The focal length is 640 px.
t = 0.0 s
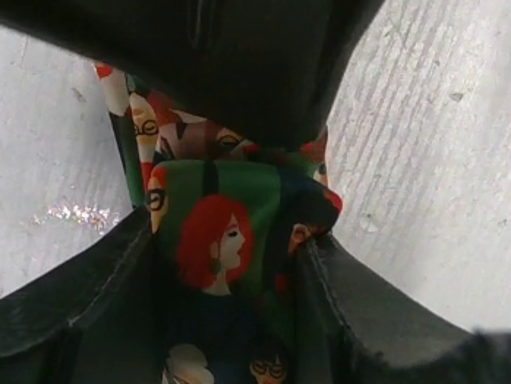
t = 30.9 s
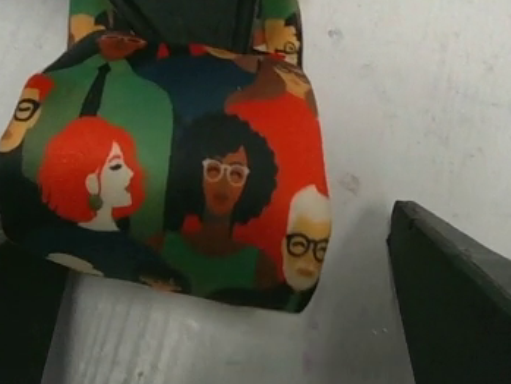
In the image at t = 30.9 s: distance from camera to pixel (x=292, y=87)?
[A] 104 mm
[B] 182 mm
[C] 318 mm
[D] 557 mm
[A]
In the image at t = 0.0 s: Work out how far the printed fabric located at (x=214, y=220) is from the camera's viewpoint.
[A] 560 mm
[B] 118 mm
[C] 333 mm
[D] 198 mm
[B]
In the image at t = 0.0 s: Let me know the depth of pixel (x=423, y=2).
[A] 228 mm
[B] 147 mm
[B]
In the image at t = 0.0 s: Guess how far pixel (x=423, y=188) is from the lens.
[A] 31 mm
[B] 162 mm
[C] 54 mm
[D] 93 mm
[B]
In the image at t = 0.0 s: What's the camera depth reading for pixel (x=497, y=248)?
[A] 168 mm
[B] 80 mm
[A]
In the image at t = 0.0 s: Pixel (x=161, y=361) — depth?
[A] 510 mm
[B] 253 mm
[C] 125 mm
[C]
